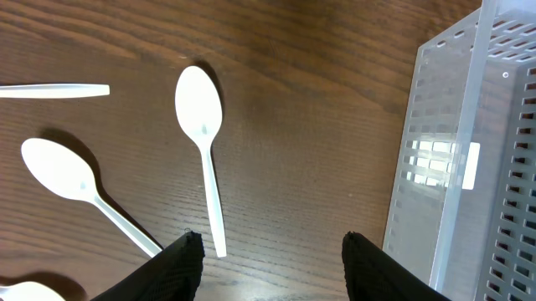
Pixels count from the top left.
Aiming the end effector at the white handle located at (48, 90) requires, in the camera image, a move up.
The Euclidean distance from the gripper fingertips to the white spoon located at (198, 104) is 16.5 centimetres.
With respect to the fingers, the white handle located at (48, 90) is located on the left.
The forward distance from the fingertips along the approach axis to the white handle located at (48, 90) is 15.3 centimetres.
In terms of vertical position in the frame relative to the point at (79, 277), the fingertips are further up.
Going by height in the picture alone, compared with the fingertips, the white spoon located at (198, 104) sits higher.
